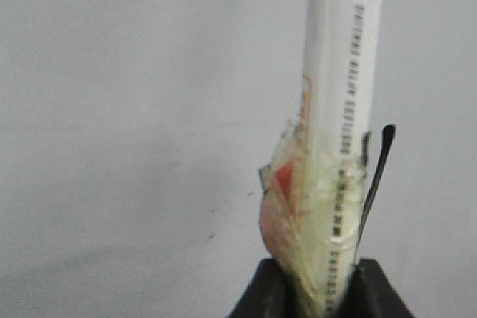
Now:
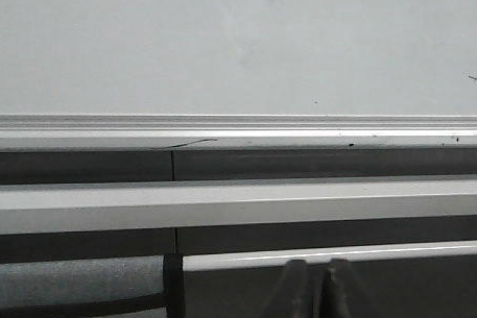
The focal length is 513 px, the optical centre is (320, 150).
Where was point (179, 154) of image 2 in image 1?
out of view
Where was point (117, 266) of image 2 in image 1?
out of view
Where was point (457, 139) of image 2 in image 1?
out of view
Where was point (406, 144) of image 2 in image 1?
out of view
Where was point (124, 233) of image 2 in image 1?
out of view
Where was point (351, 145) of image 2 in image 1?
out of view
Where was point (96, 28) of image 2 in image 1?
out of view
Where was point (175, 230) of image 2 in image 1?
out of view
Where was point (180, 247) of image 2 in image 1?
out of view
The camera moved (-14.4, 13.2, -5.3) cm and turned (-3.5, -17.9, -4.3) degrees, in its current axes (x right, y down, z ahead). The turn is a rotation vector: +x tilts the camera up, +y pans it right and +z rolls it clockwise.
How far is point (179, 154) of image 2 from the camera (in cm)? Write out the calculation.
Same point in image 1: out of view, so can't triangulate
Depth ≈ 27.3 cm
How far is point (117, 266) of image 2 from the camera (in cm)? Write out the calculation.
Same point in image 1: out of view, so can't triangulate
Depth ≈ 31.4 cm
